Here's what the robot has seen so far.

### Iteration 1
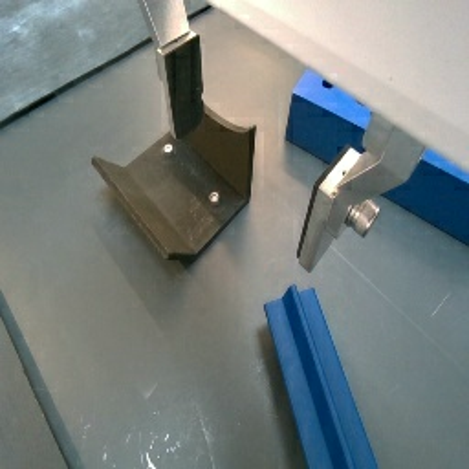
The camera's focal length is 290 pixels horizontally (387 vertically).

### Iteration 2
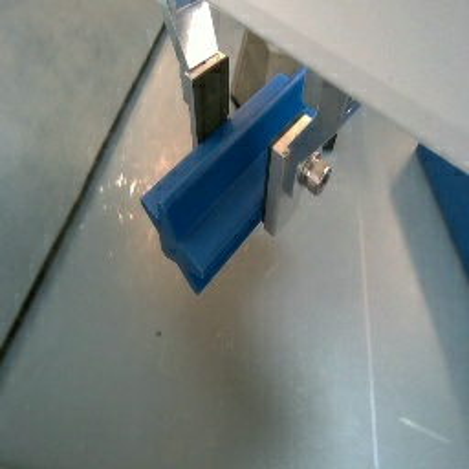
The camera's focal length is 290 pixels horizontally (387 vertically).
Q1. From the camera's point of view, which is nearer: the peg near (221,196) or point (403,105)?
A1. point (403,105)

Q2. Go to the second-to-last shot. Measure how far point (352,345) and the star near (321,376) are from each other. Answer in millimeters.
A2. 66

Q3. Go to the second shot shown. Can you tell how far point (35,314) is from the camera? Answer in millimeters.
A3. 212

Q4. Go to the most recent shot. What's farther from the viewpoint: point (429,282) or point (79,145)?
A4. point (79,145)

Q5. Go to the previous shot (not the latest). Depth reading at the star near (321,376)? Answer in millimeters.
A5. 188

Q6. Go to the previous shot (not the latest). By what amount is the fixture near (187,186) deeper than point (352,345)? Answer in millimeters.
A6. 65

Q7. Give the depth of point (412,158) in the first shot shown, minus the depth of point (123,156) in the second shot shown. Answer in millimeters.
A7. -203

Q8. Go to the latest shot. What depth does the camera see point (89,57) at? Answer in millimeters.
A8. 290

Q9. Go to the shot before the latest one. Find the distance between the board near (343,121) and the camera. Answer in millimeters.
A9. 289

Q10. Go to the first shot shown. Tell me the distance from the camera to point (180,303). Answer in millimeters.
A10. 254

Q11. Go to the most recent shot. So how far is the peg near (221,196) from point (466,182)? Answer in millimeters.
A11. 209

